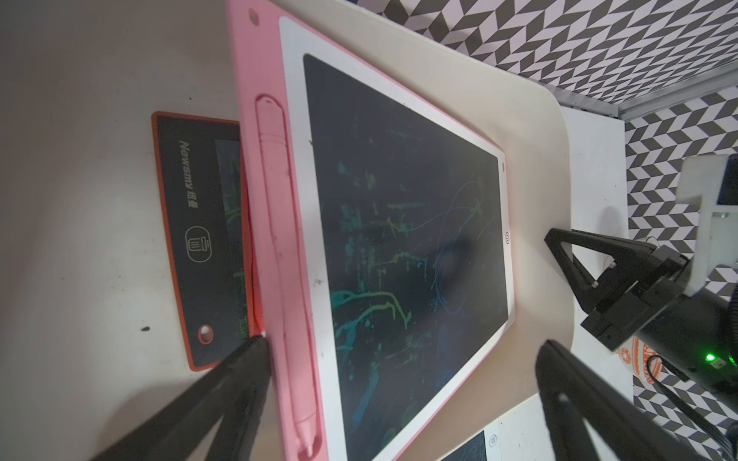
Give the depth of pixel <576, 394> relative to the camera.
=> 0.073m
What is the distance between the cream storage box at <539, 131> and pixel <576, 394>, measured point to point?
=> 0.256m
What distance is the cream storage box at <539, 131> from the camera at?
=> 0.259m
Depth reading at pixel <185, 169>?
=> 0.175m
